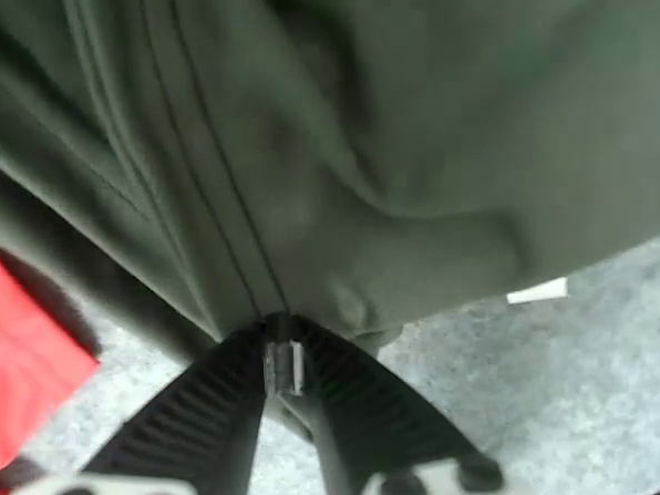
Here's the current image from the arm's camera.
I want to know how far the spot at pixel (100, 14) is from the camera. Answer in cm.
10.1cm.

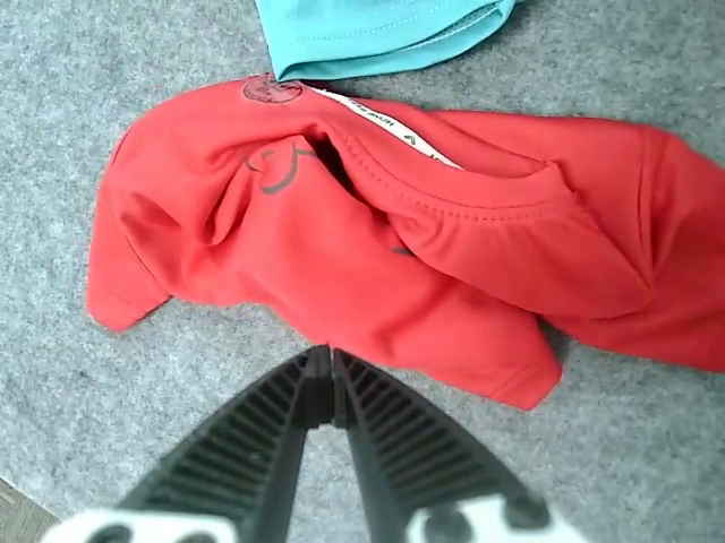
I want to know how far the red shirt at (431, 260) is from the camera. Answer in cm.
19.2cm.

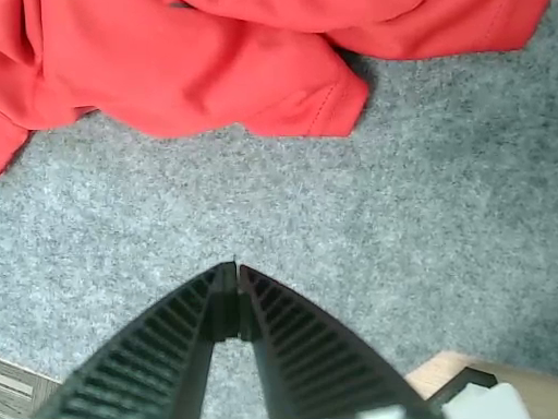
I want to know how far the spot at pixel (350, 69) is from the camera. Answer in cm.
22.1cm.

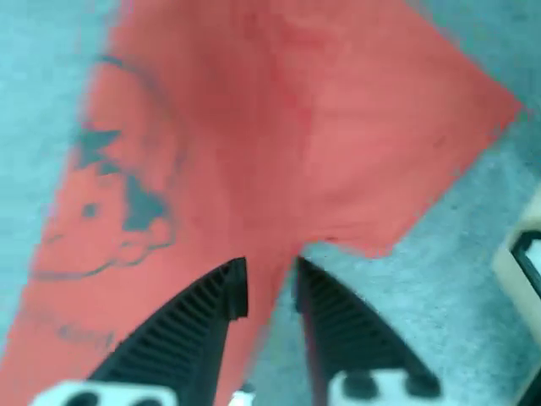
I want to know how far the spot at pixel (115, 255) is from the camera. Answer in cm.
22.4cm.

